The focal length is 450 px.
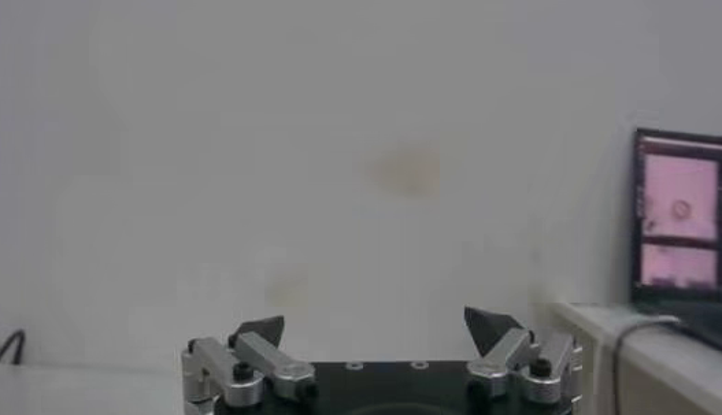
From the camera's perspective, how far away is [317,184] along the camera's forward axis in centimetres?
63.3

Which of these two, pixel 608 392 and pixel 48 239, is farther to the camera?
pixel 48 239

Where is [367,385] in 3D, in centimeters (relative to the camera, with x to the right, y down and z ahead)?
(0.2, 6.1, 15.4)

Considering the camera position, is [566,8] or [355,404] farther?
[566,8]

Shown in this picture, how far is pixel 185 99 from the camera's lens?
0.619 meters

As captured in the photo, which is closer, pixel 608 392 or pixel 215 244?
pixel 608 392

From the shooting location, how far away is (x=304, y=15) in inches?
24.63

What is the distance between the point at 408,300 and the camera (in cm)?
64.8

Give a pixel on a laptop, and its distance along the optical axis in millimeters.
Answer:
(715, 225), 649 millimeters

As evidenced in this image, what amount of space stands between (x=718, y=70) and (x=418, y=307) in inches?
22.11

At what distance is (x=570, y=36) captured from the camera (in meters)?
0.651

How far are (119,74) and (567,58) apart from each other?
0.629m

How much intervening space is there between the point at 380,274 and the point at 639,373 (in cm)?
32.6

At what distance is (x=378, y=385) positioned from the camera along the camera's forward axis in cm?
15.4

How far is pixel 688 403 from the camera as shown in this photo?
1.347 ft

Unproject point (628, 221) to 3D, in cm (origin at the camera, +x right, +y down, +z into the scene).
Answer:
(39.3, 2.0, 66.4)

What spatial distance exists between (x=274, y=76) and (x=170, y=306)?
0.352m

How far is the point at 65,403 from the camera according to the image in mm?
528
